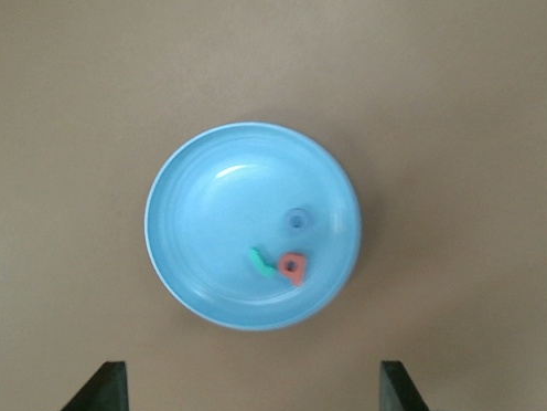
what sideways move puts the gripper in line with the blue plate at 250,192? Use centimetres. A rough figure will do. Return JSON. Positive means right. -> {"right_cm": -2}
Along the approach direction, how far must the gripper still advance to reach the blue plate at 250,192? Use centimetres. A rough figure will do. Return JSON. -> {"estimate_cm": 24}
